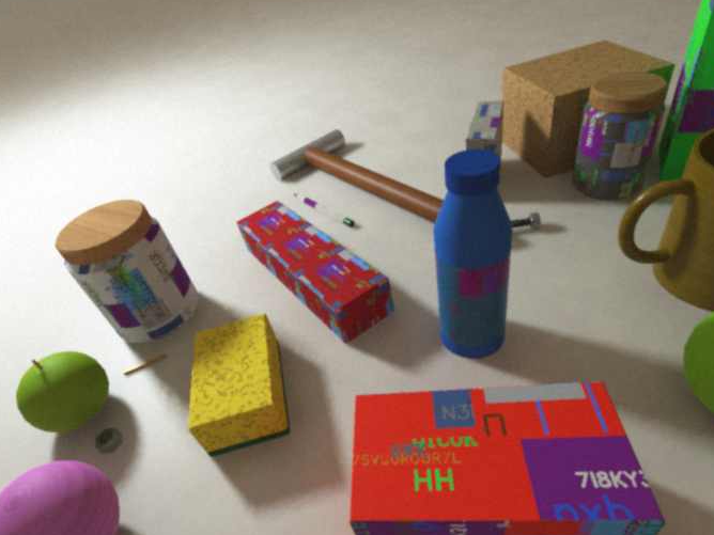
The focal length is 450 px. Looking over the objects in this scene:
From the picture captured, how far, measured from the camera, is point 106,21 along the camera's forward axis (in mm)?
2351

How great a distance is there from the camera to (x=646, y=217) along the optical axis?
0.420 metres

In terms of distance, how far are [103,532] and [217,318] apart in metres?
0.202

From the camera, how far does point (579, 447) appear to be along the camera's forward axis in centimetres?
20.0

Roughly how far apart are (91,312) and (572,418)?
0.453 meters

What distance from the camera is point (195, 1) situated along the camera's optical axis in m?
2.240

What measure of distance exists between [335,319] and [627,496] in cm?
21.8

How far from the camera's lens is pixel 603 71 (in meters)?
0.465

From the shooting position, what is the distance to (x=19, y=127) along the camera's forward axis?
1.078 meters

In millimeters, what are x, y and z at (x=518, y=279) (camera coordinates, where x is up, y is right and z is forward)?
(-11, 137, 387)

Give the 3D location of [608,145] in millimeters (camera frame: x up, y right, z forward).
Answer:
(106, 222, 411)

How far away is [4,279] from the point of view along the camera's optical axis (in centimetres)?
53.9

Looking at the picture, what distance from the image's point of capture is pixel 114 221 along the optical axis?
1.184ft

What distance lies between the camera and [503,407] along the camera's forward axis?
0.726ft

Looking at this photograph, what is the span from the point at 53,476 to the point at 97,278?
15.9cm

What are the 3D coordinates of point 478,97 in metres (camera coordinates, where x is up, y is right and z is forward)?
(0.254, 0.181, 0.694)

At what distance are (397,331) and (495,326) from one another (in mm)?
82
